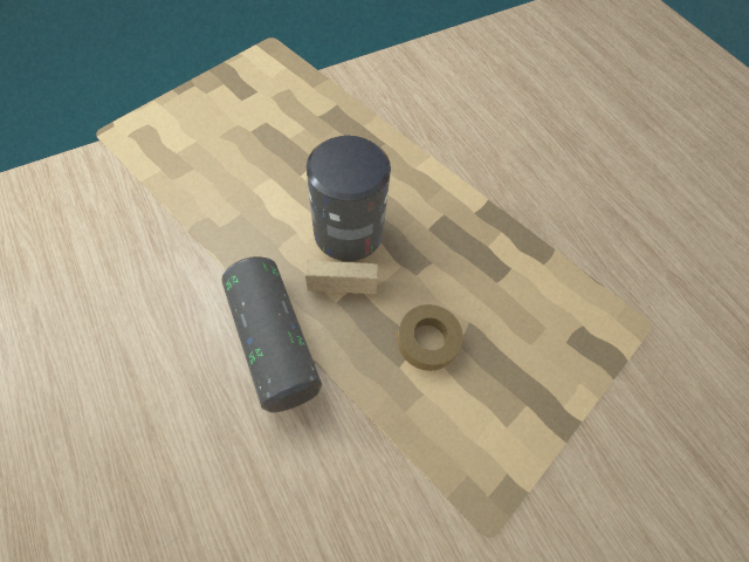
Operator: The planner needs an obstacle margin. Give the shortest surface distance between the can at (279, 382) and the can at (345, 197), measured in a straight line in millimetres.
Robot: 51
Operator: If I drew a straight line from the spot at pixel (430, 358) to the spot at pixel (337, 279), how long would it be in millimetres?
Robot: 114
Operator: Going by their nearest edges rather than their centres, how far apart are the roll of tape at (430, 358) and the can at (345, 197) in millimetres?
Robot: 78
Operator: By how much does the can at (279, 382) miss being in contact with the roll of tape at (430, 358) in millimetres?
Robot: 80
